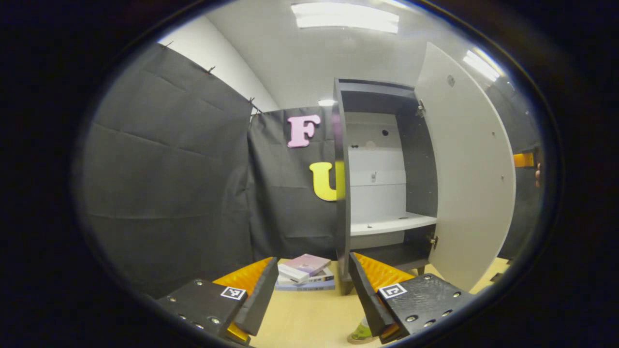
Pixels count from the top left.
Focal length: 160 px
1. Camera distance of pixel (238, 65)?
around 1466 millimeters
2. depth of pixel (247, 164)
around 1212 millimeters
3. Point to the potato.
I can't spot any potato.
